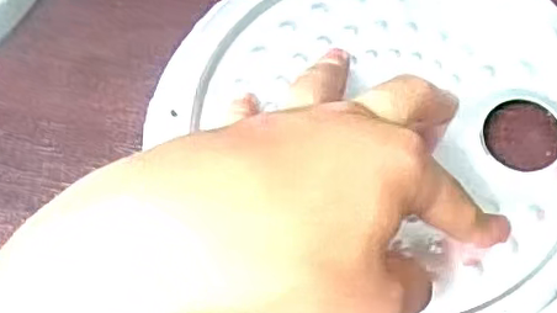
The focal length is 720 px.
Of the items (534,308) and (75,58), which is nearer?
(534,308)

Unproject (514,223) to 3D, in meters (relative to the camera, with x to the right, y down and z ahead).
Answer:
(0.093, 0.027, 0.277)

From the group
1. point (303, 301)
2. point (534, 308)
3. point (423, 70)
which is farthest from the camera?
point (423, 70)

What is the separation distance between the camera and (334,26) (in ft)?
1.049

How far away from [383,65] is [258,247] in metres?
0.161

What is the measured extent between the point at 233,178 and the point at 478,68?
168 mm

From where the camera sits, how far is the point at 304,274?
0.177 metres

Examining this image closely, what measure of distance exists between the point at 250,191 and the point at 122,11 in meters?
0.201

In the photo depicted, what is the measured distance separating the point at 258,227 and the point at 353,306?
37mm

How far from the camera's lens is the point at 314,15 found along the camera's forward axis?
1.058 feet

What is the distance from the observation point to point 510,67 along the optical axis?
0.306 metres

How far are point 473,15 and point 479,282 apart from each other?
0.123 metres

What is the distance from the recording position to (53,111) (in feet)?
1.077

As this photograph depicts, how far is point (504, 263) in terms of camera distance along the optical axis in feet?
0.881

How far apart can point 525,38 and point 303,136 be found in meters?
0.156

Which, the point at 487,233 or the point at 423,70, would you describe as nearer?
the point at 487,233

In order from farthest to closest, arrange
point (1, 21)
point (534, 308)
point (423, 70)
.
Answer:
point (1, 21), point (423, 70), point (534, 308)

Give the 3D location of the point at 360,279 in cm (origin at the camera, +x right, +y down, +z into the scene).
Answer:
(2.2, 3.2, 18.7)

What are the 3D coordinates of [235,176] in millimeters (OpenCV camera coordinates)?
(-10, 5, 180)

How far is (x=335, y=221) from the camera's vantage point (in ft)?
0.598

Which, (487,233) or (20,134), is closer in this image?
(487,233)

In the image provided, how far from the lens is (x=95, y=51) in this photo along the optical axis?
13.46 inches

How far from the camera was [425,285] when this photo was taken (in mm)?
224
